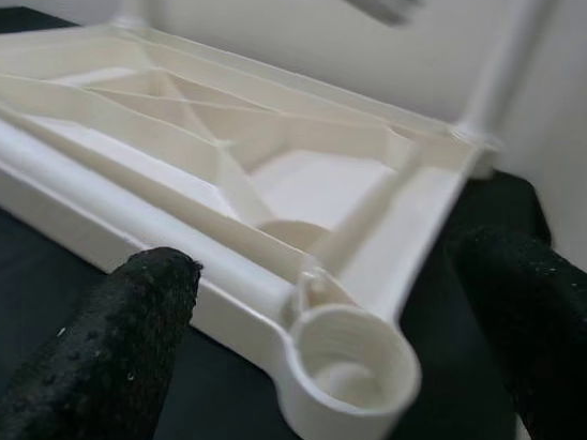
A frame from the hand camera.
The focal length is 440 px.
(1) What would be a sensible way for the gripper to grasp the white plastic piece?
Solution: Grip it gently by a rim or rib.
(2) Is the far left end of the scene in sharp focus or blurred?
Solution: It is blurred.
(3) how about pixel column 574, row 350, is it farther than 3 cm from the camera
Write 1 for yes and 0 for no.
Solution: 1
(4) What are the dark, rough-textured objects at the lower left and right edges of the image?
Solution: The gripper's fingers.
